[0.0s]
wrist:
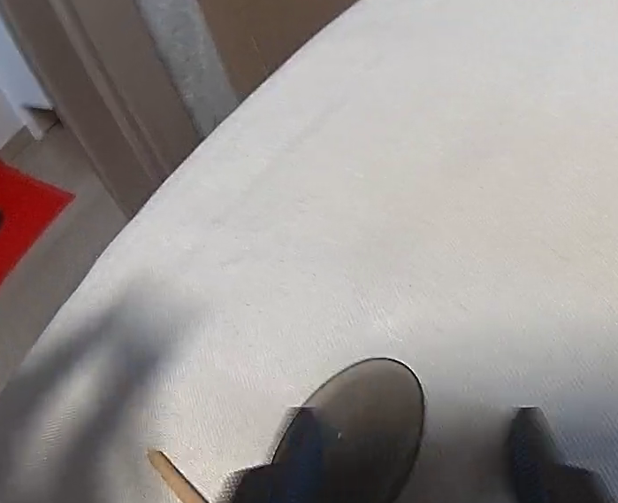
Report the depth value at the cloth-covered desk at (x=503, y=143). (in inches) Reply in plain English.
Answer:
Somewhere near 7 inches.
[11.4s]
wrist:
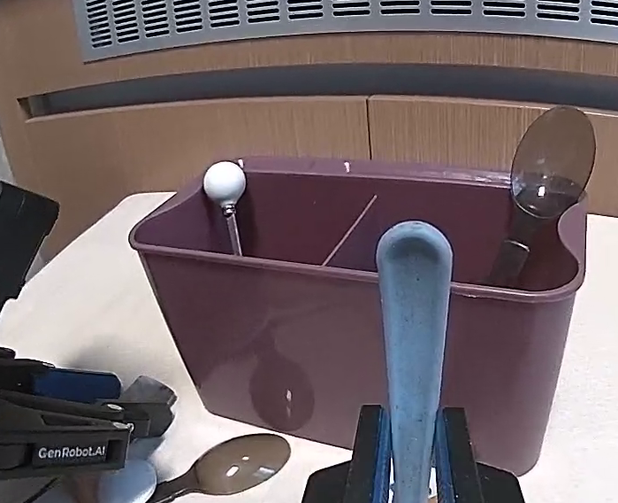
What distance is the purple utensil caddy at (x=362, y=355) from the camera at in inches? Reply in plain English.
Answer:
8 inches, roughly.
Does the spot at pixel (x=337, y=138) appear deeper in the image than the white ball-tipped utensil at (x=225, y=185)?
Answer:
yes
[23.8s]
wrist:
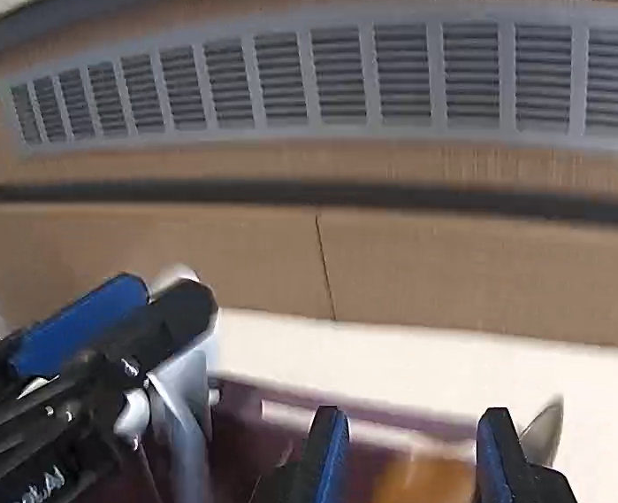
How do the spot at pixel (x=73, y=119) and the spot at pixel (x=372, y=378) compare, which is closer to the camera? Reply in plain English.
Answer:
The spot at pixel (x=372, y=378).
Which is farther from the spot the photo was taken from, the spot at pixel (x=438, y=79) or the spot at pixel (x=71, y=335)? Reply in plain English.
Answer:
My answer is the spot at pixel (x=438, y=79).
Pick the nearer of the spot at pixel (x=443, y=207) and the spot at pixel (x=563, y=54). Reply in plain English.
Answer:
The spot at pixel (x=563, y=54) is in front.
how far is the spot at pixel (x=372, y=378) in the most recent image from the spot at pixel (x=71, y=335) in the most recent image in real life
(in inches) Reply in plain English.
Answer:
Around 8 inches.
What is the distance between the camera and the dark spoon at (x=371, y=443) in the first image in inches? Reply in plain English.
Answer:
Its depth is about 5 inches.
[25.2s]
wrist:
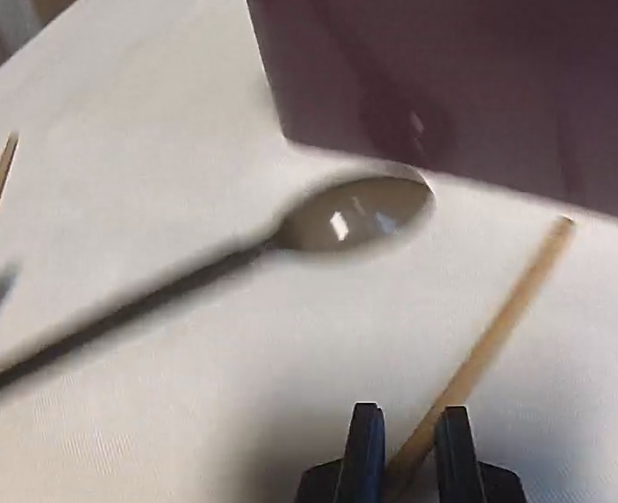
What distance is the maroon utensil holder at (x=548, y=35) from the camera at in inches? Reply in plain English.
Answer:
Depth: 5 inches.
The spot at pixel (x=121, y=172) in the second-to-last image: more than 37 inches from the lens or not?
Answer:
no
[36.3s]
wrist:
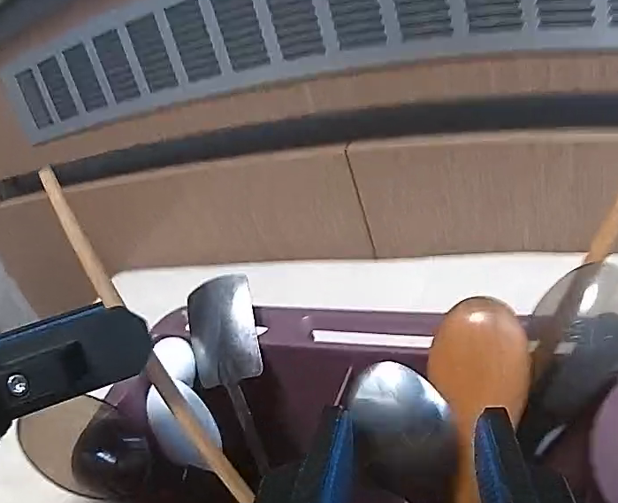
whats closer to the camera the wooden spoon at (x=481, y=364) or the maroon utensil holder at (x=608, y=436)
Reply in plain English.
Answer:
It looks like the maroon utensil holder is nearer.
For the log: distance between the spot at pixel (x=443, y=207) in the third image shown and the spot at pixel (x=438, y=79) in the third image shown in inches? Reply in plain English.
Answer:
My estimate is 3 inches.
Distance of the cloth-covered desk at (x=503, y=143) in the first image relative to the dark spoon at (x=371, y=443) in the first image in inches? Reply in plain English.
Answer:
The distance is about 5 inches.
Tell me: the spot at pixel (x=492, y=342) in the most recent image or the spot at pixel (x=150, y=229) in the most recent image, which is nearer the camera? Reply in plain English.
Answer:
Closer: the spot at pixel (x=492, y=342) in the most recent image
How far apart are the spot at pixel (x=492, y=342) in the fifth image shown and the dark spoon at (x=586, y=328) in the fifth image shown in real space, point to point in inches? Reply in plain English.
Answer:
It's about 1 inch.
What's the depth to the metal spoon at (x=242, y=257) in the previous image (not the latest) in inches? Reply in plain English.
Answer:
7 inches, roughly.
